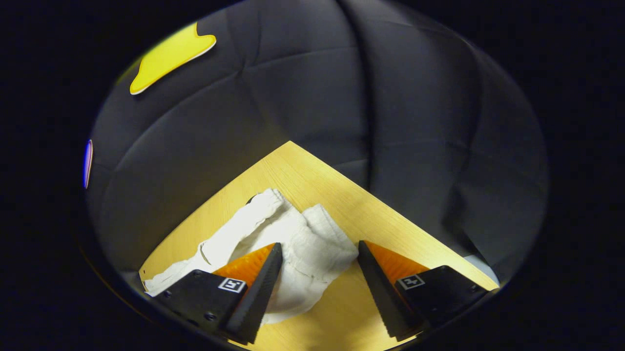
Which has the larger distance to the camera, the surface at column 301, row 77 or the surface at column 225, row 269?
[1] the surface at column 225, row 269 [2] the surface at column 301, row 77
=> [2] the surface at column 301, row 77
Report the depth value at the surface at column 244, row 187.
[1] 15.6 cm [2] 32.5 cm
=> [2] 32.5 cm
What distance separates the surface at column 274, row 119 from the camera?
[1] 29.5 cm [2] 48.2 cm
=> [1] 29.5 cm
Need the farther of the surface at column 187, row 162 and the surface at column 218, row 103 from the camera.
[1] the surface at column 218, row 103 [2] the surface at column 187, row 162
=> [2] the surface at column 187, row 162
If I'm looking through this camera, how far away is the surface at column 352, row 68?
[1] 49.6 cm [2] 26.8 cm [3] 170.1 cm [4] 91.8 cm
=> [2] 26.8 cm
